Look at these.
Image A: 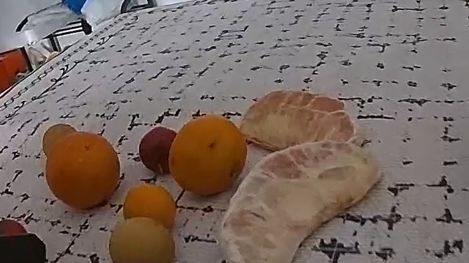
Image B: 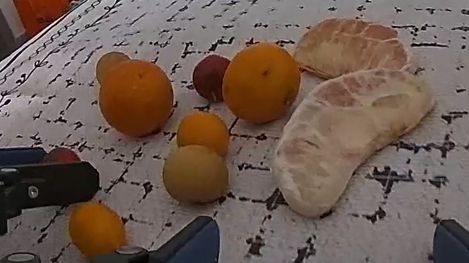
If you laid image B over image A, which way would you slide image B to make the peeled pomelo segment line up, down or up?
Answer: Down.
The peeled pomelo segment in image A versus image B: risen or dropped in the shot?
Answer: Dropped.
